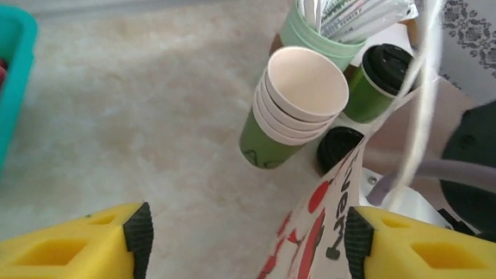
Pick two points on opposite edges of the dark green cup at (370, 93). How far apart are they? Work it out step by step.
Physical size ~ 12.3 cm
Edge pixels: (356, 121), (395, 46)
Apparent size = sqrt((395 - 356)**2 + (121 - 46)**2) = 85 px
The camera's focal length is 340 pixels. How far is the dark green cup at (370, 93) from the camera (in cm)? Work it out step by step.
Distance = focal length * physical size / apparent size = 340 * 12.3 / 85 = 49.2 cm
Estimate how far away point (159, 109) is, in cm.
45.0
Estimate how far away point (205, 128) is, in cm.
45.3
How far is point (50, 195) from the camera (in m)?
0.349
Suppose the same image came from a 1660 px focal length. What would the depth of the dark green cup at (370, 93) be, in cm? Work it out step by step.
Distance = focal length * physical size / apparent size = 1660 * 12.3 / 85 = 240.2 cm
